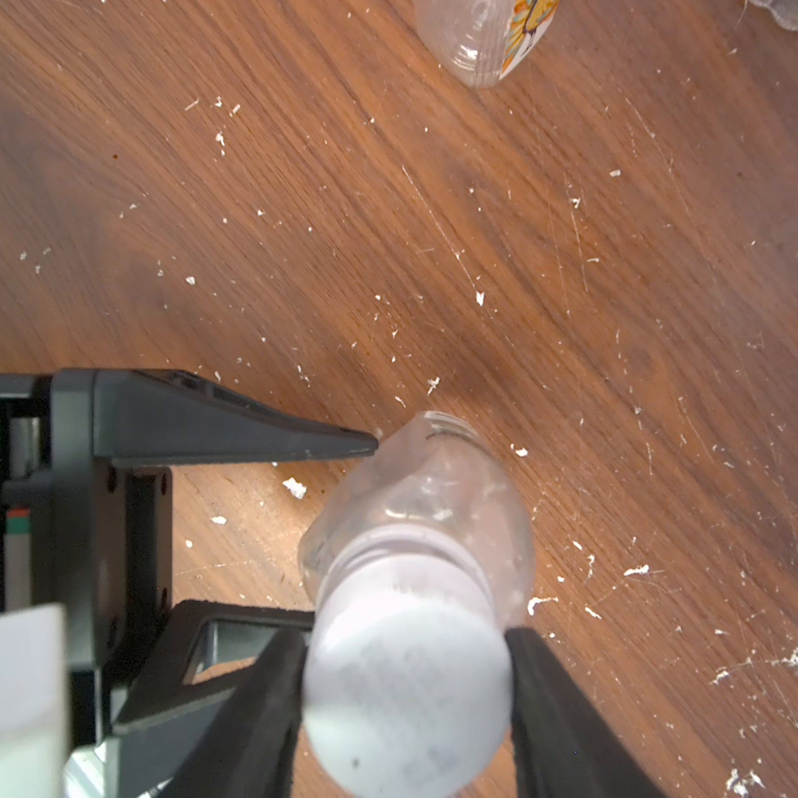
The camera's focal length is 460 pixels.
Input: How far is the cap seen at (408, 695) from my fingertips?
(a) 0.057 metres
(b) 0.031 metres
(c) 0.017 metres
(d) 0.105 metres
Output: c
